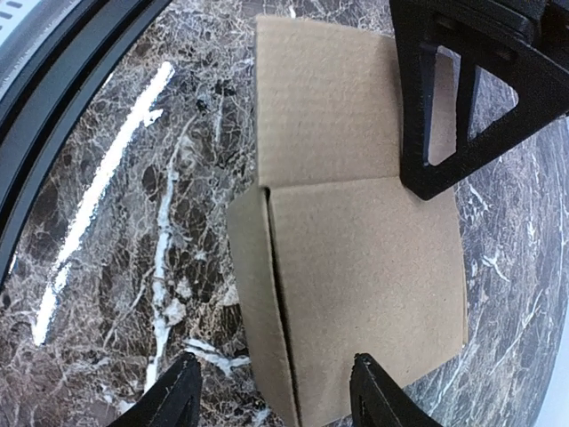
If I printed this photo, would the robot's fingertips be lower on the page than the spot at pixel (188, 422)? No.
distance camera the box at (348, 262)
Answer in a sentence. The box sits about 10.8 cm away.
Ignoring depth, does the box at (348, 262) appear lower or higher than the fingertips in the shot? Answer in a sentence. In the shot, the box at (348, 262) appears higher than the fingertips.
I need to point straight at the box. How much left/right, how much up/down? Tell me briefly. Roughly 2.6 cm right and 2.4 cm up.
